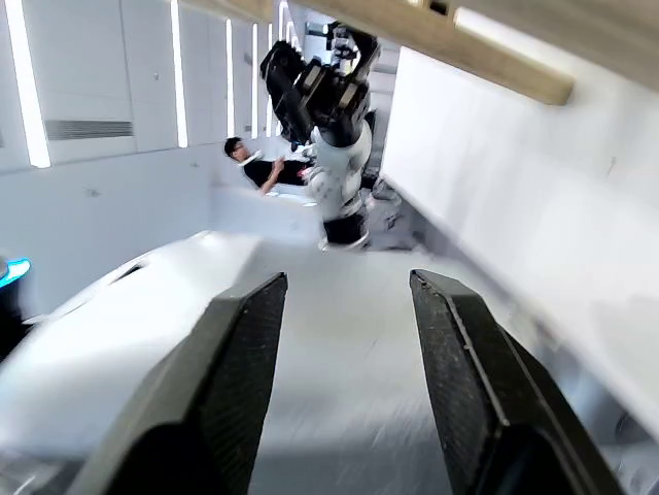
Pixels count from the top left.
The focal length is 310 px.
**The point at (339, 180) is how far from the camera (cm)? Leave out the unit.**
40.7

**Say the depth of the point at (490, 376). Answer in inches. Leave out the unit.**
2.2

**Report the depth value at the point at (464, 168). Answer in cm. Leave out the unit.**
37.0

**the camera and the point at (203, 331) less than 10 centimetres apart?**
Yes

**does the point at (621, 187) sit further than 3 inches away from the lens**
Yes

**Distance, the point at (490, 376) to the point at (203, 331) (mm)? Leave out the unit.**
57

